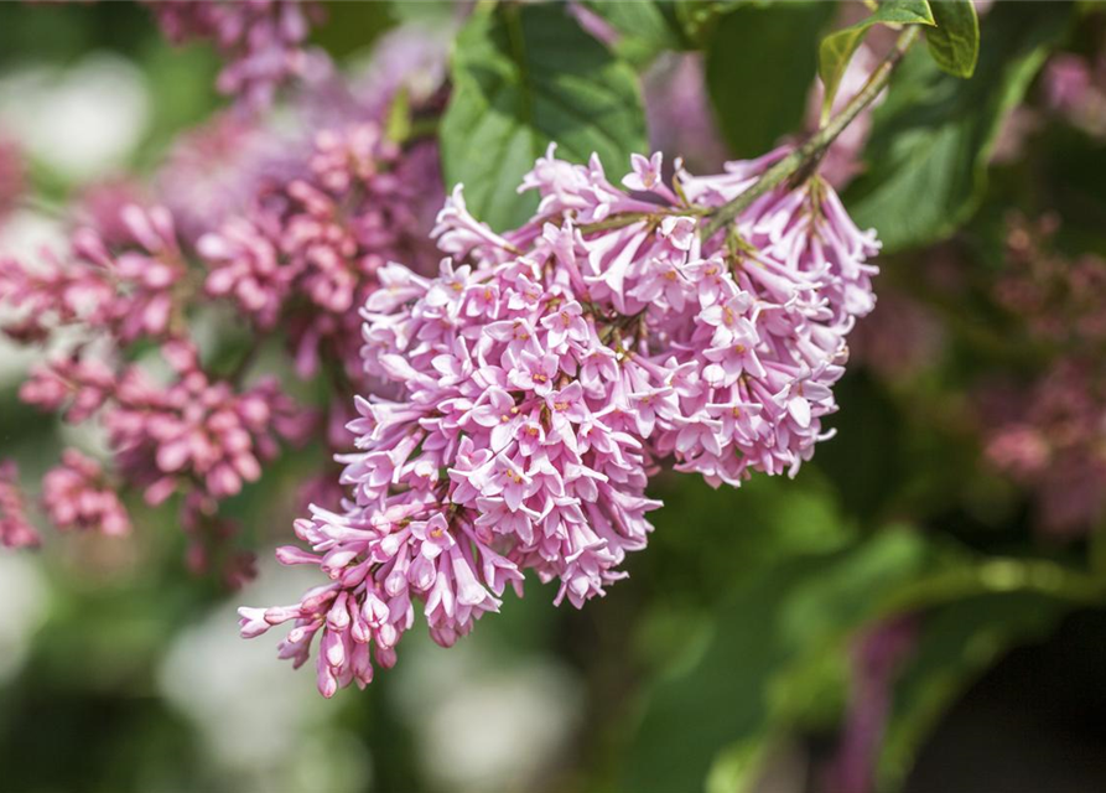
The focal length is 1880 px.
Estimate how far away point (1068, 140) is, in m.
0.527
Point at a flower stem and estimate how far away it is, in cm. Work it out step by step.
Position in the image: (814, 141)
Opposite edges: (705, 238), (915, 37)
Size in pixels = √((915 - 705)² + (238 - 37)²) = 291 px
Real size ≈ 5.5 cm
Depth = focal length · real size / size in pixels = 1880 · 5.5 / 291 = 35.5 cm
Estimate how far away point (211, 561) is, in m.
0.450
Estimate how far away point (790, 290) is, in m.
0.339
